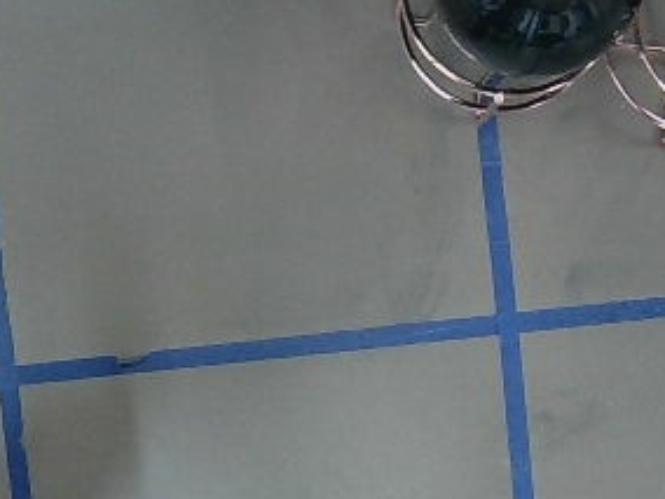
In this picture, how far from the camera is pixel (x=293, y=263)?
Estimated at 0.518m.
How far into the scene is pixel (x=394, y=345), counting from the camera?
Somewhere near 0.516m.
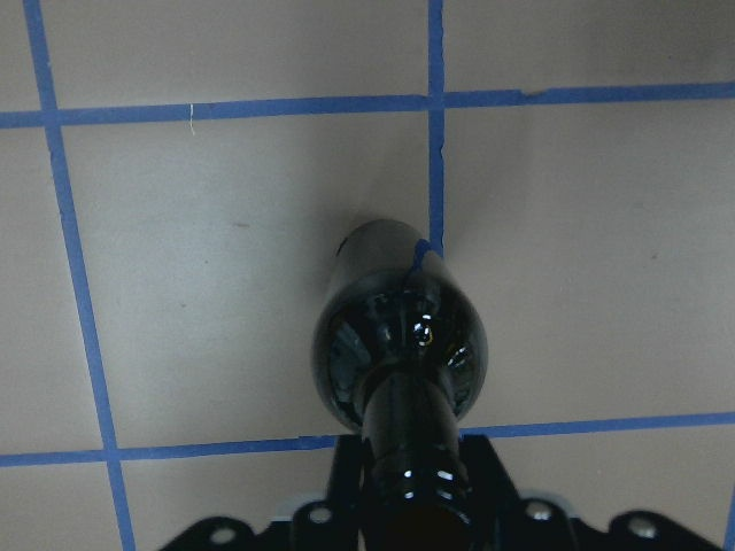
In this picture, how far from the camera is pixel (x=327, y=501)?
Estimated at 0.117m.
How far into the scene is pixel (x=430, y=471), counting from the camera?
Somewhere near 0.129m.
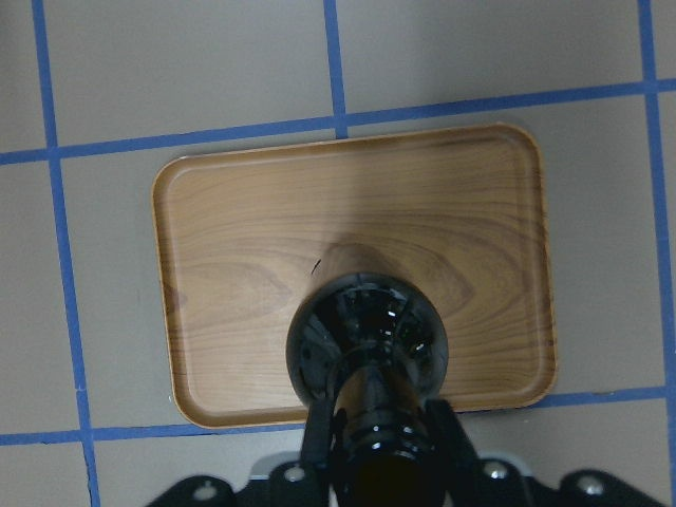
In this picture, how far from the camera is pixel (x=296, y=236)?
Estimated at 0.398m.
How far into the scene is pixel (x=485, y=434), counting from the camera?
Somewhere near 0.399m.
